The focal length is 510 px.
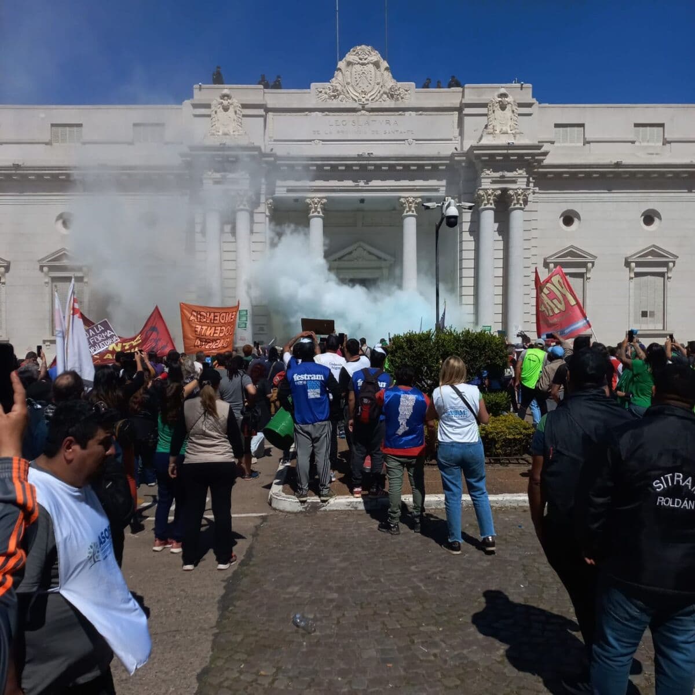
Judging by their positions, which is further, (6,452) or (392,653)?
(392,653)

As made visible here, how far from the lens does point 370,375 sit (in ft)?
20.2

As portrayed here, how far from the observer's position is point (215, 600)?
3.90 m

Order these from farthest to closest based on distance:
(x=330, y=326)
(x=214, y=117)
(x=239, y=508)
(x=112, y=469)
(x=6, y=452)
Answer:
(x=214, y=117) > (x=330, y=326) > (x=239, y=508) > (x=112, y=469) > (x=6, y=452)

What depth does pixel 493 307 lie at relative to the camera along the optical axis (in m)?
21.9

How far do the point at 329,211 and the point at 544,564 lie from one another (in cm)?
2172

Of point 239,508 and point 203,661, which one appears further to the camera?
point 239,508

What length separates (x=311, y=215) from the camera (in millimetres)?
22141

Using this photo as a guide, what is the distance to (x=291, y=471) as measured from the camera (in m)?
7.46

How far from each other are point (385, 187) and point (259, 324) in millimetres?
7961

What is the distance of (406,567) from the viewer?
4.35 m

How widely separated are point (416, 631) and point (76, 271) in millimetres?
23833

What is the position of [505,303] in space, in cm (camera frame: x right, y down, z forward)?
(677, -187, 2198)

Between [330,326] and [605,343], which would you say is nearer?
[330,326]

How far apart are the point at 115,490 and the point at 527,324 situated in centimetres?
2137

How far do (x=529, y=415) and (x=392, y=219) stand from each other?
15.0m

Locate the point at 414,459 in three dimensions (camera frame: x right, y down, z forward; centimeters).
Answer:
(67, 112, 512)

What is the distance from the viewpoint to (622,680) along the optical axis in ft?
7.46

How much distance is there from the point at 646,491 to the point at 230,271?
825 inches

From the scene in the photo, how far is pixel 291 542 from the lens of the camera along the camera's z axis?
196 inches

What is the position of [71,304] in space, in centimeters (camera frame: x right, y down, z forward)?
(-259, -41, 483)

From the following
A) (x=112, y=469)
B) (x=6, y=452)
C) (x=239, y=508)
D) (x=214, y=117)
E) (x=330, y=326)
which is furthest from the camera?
(x=214, y=117)

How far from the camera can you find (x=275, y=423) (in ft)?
20.9
